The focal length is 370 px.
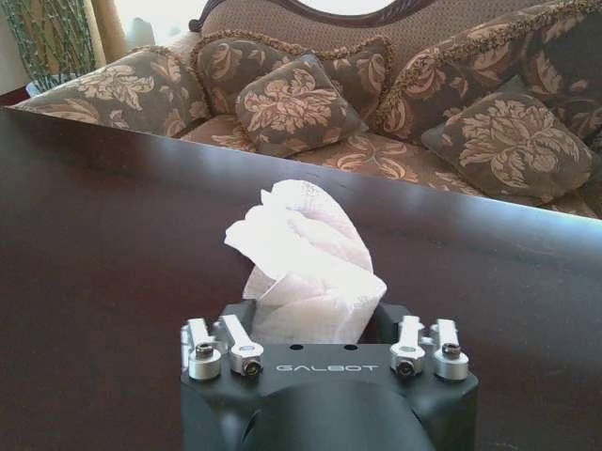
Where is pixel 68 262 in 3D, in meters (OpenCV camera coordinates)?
(-0.148, 0.023, 0.237)

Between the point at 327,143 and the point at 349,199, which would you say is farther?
the point at 327,143

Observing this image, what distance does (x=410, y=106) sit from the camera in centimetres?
115.8

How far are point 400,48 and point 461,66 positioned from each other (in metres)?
0.223

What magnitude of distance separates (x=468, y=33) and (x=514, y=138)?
1.233 ft

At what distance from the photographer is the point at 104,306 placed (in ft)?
0.699

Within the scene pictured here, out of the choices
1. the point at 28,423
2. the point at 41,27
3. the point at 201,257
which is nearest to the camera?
the point at 28,423

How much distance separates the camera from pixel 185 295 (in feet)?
0.731

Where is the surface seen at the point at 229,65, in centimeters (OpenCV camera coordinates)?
(-23.1, -56.1, 126.3)

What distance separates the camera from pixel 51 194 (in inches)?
11.50

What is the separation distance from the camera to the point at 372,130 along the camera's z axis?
1.259m

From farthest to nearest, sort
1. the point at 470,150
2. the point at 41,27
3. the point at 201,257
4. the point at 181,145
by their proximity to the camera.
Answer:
the point at 41,27, the point at 470,150, the point at 181,145, the point at 201,257

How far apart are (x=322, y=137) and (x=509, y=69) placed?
0.576m

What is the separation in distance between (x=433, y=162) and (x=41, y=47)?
66.28 inches

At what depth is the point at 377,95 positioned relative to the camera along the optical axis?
1238 millimetres

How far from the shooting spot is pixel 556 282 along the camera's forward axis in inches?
9.56

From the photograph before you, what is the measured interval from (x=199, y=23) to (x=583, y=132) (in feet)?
4.594

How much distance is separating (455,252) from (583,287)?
0.082m

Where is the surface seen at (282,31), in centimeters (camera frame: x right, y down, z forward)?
(-4.9, -72.2, 134.3)

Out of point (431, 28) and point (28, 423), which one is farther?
point (431, 28)

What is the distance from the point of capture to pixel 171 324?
20.6 cm

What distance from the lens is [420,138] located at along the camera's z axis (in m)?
1.170
